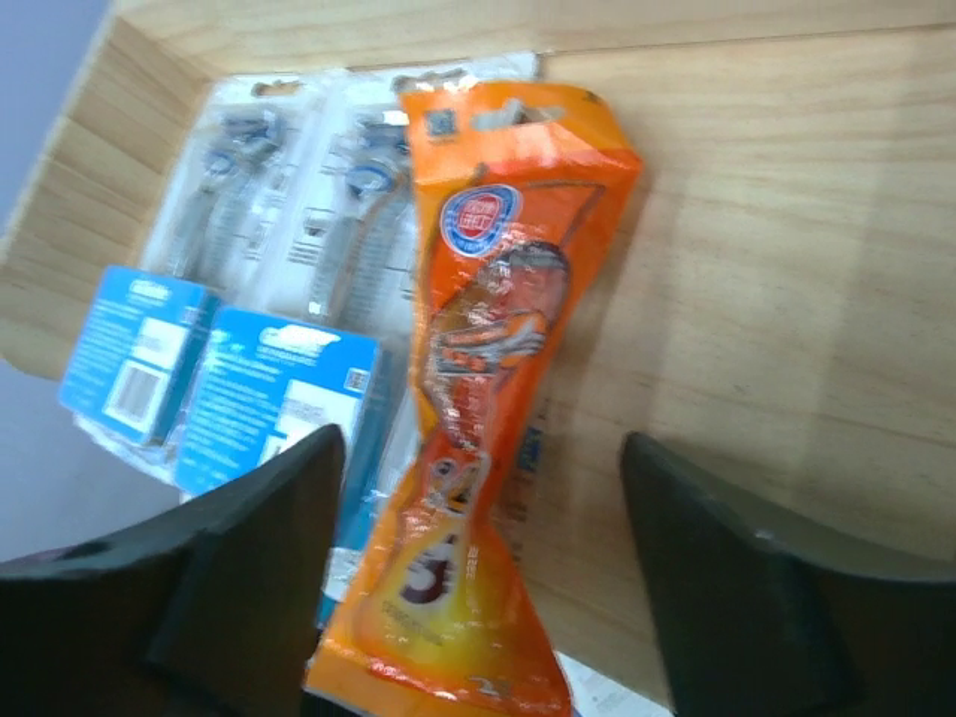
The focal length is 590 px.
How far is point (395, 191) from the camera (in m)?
0.210
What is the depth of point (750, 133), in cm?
16.5
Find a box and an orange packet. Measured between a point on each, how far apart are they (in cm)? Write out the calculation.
Box: at (144, 335), depth ≈ 25.1 cm
Orange packet: at (436, 634), depth ≈ 14.0 cm
Difference in the image plane ≈ 15.6 cm
Depth difference = 25.1 - 14.0 = 11.1 cm
Straight-line distance = √(difference in the image plane² + depth difference²) = √(15.6² + 11.1²) = 19.1 cm
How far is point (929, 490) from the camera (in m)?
0.123
